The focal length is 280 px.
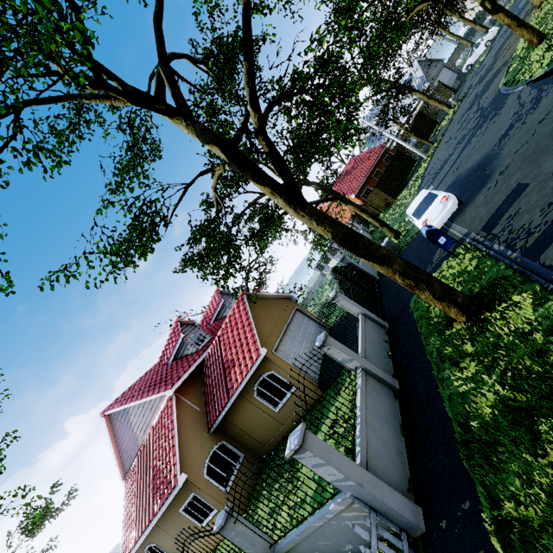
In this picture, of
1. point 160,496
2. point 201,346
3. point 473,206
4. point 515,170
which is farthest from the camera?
point 201,346

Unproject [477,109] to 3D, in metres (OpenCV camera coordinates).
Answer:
(13.87, -11.55, 19.09)

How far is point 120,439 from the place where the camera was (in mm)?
18406

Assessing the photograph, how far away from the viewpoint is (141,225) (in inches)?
317

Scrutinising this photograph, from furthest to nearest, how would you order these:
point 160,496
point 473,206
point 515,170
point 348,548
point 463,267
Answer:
point 160,496 > point 473,206 > point 515,170 > point 463,267 > point 348,548

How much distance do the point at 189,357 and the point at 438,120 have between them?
121ft

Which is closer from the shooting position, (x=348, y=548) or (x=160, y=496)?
(x=348, y=548)

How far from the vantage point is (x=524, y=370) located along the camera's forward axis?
446 centimetres

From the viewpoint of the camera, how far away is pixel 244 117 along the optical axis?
749 centimetres

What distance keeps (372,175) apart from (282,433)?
105 feet

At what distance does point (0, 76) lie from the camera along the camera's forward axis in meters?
5.83

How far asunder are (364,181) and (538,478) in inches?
1366

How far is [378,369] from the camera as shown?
7750 millimetres

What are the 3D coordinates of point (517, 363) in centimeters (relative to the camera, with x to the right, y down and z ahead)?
(404, 146, 464)

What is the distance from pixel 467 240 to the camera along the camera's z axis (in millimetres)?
9172

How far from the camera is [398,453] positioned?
5.72m

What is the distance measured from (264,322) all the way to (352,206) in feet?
31.0

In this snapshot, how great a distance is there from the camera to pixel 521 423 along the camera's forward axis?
4035 mm

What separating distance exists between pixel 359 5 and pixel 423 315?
8725 mm

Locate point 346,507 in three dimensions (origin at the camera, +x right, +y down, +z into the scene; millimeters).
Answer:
(1253, 4111, 4918)

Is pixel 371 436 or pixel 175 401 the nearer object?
pixel 371 436

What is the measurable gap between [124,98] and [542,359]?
31.8 feet
